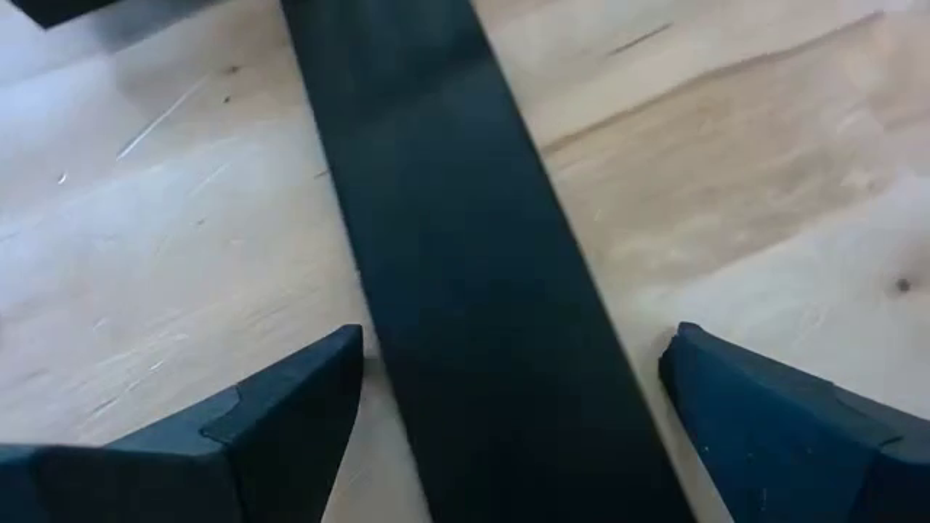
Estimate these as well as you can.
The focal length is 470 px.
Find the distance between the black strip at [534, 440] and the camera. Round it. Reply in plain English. Along the camera's viewing axis, the black strip at [534, 440] is 0.10 meters out.
